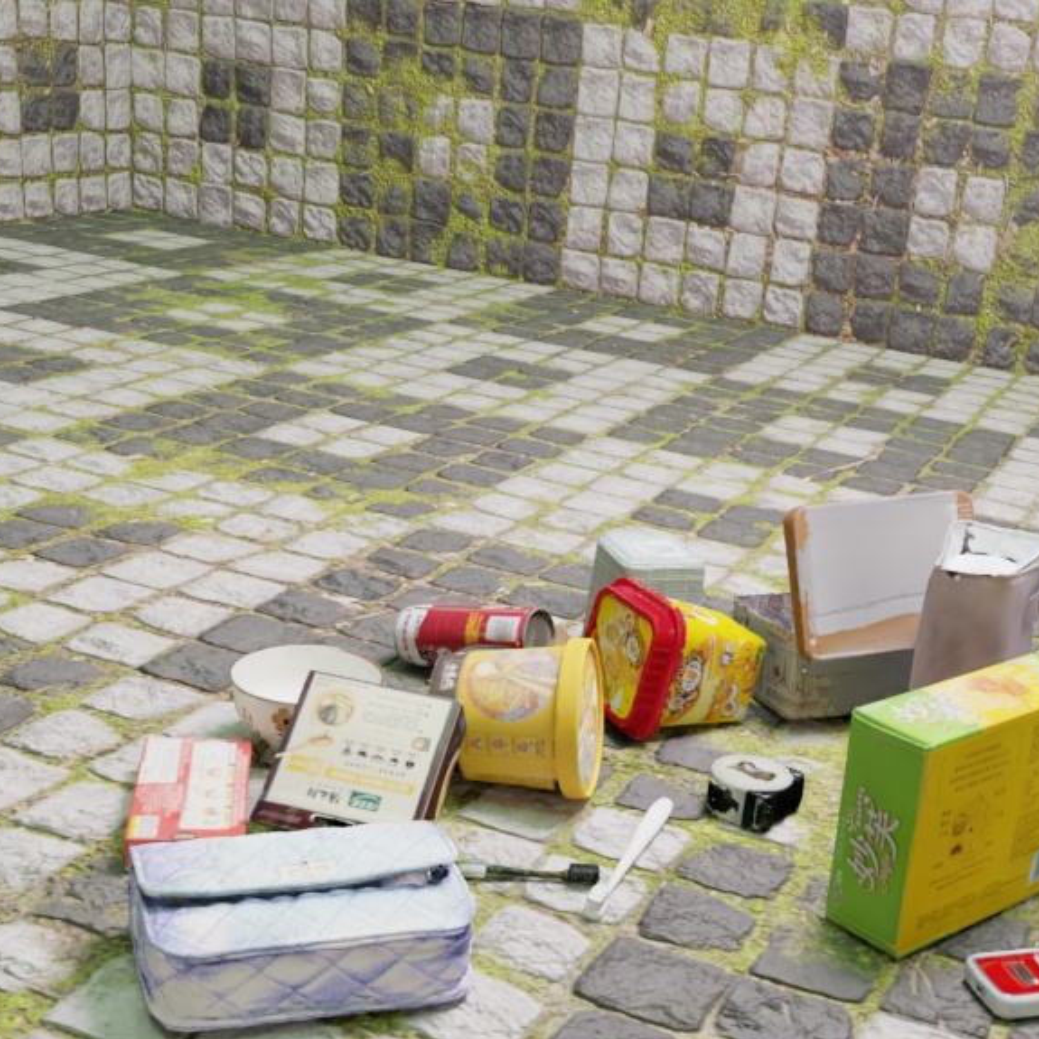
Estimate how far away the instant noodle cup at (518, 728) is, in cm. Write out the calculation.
Endpoints: (431, 688), (602, 688)
Actual size: about 12.7 cm
Size in the image = 602 - 431 = 171 px
Focal length: about 1660 px
Distance from the camera = focal length * actual size / size in the image = 1660 * 12.7 / 171 = 123.3 cm
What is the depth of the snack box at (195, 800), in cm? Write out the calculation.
Endpoints: (127, 864), (250, 744)
Actual size: about 11.8 cm
Size in the image = sqrt((250 - 127)^2 + (864 - 744)^2) = 172 px
Distance from the camera = focal length * actual size / size in the image = 1660 * 11.8 / 172 = 113.9 cm
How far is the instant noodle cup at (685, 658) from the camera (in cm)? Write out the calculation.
Endpoints: (593, 647), (765, 647)
Actual size: about 14.3 cm
Size in the image = 765 - 593 = 172 px
Distance from the camera = focal length * actual size / size in the image = 1660 * 14.3 / 172 = 138.0 cm
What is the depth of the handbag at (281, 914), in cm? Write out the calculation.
Endpoints: (132, 941), (477, 908)
Actual size: about 20.4 cm
Size in the image = sqrt((477 - 132)^2 + (941 - 908)^2) = 347 px
Distance from the camera = focal length * actual size / size in the image = 1660 * 20.4 / 347 = 97.6 cm
